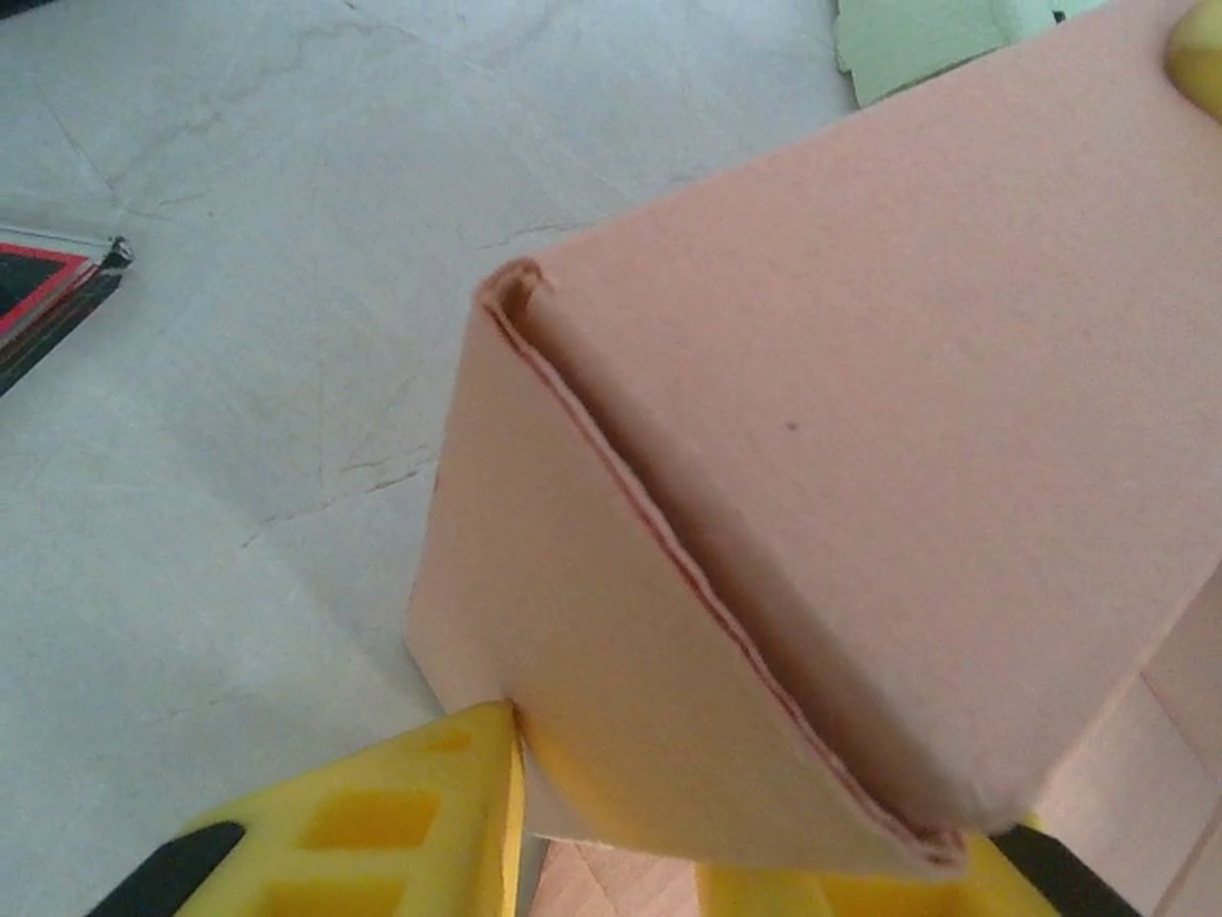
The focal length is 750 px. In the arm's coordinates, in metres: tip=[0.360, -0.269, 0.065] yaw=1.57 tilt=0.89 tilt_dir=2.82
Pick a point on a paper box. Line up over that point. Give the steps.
Paper box: pixel (860, 383)
Going straight down, the gripper lands at: (606, 744)
Offset right in the image: about -0.001 m
Offset up in the image: about 0.024 m
Image right, in the arm's axes = (cos(yaw), sin(yaw)) = (cos(1.57), sin(1.57)) = (0.001, 1.000)
Image up, in the arm's axes = (-sin(yaw), cos(yaw)) = (-1.000, 0.001)
Move = offset right * image right + offset up * image up = -0.001 * (0.001, 1.000) + 0.024 * (-1.000, 0.001) = (-0.024, -0.001) m
Goal = tip + move = (0.360, -0.269) + (-0.024, -0.001) = (0.336, -0.270) m
Distance to move = sqrt((-0.024)^2 + (-0.001)^2) = 0.024 m
Lined up already (within 0.02 m)? 0.024 >= 0.02, so no
